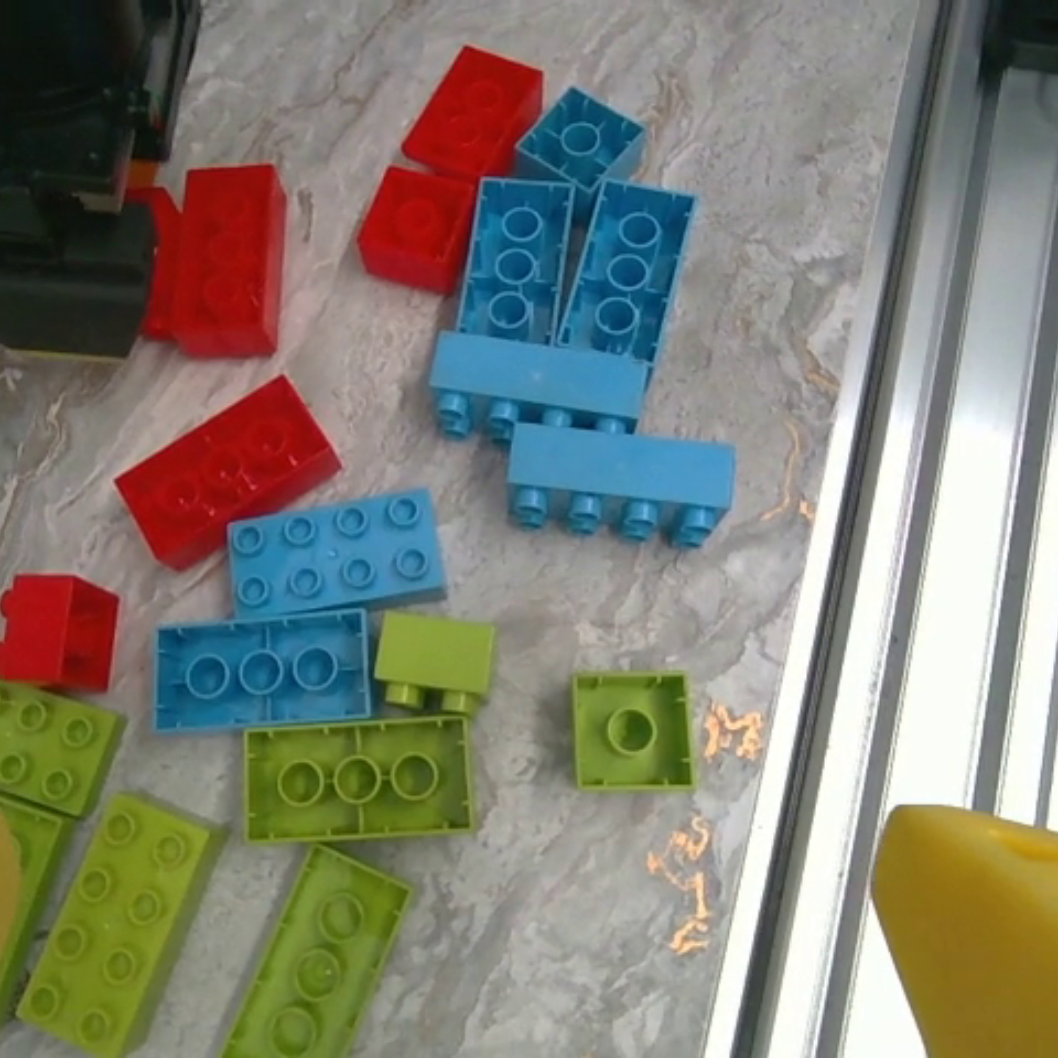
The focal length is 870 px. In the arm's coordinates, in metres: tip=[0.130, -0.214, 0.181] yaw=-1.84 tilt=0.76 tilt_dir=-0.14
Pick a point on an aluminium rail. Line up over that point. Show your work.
Aluminium rail: at (1017, 441)
Spot straight below the gripper: (512, 826)
Error right in the image: about 0.162 m
Error up in the image: about 0.114 m
Image right, in the arm's axes = (cos(yaw), sin(yaw)) = (cos(-1.84), sin(-1.84)) = (-0.266, -0.964)
Image up, in the arm's axes = (-sin(yaw), cos(yaw)) = (0.964, -0.266)
Move = error right * image right + error up * image up = 0.162 * (-0.266, -0.964) + 0.114 * (0.964, -0.266) = (0.067, -0.186) m
Goal = tip + move = (0.130, -0.214) + (0.067, -0.186) = (0.197, -0.400) m
Distance to move = sqrt(0.067^2 + (-0.186)^2) = 0.198 m
Lined up before moving (within 0.02 m)? 0.198 >= 0.02, so no
